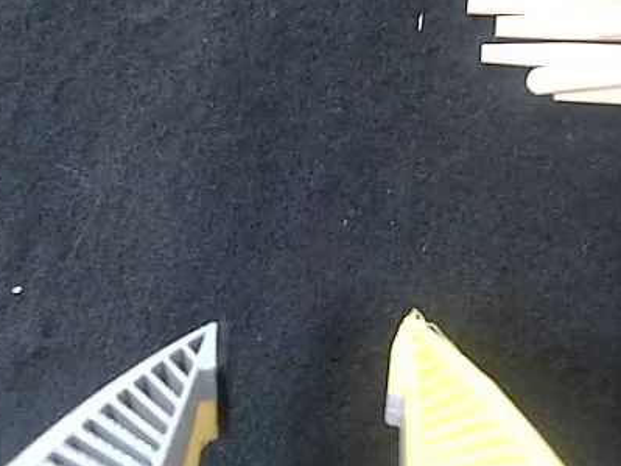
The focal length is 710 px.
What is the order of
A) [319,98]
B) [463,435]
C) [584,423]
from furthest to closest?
[319,98], [584,423], [463,435]

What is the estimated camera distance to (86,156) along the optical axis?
0.169m

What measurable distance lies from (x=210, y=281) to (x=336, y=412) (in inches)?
1.56

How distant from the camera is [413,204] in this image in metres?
0.157

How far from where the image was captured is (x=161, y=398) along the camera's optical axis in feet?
0.361

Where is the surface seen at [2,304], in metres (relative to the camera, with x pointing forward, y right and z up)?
(0.163, -0.073, -0.017)

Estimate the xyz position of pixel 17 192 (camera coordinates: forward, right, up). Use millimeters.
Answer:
(169, -72, 10)

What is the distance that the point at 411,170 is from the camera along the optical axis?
0.159 metres

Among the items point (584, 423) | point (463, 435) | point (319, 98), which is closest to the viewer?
point (463, 435)

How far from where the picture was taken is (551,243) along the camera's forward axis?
0.497ft

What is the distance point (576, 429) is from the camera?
143 mm

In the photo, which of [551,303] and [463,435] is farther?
[551,303]

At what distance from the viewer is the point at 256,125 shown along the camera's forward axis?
0.165m

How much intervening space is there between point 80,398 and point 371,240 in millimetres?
74

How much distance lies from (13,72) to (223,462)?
0.110m

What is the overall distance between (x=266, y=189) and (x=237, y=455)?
59mm

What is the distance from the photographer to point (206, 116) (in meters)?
0.167

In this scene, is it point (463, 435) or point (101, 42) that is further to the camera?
point (101, 42)

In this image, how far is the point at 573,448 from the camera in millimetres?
142

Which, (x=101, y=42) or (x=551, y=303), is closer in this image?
(x=551, y=303)

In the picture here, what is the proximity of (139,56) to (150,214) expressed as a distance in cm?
4.1

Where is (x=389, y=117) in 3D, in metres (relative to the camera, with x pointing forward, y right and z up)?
(0.162, 0.018, 0.026)
